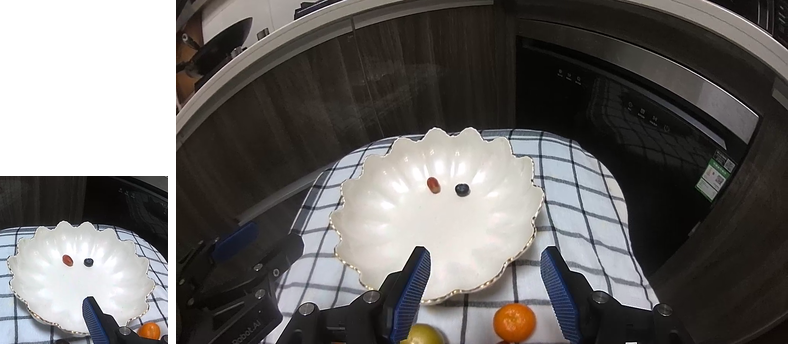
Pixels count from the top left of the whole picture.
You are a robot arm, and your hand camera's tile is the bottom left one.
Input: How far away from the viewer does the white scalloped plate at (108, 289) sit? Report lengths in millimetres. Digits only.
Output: 345
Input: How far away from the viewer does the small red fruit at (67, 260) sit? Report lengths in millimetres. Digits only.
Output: 369
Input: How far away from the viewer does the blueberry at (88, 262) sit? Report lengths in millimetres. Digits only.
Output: 378
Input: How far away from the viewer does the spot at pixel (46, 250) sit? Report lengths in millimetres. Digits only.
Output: 366
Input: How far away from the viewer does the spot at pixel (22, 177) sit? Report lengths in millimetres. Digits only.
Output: 466
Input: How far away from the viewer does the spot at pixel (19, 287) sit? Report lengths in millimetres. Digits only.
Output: 253
